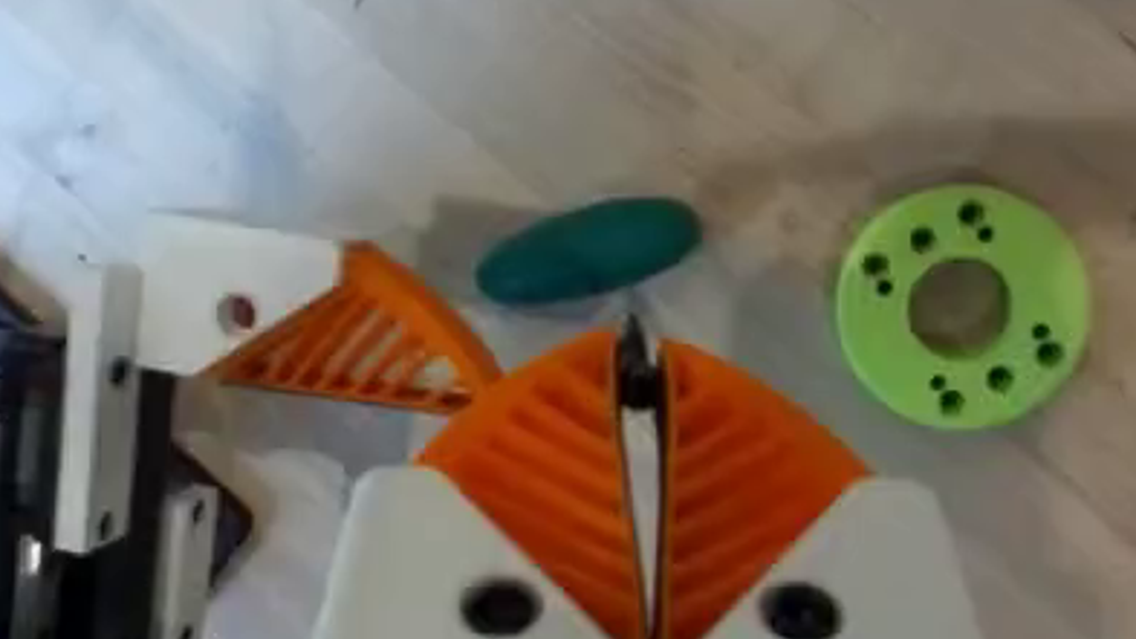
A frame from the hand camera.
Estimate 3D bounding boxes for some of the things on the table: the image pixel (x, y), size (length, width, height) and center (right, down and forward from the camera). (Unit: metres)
1. green plastic disc: [1030, 339], [0.087, 0.085, 0.021], [0.143, -0.005, 0.383] m
2. teal oval object: [594, 250], [0.083, 0.033, 0.028], [0.009, -0.027, 0.411] m

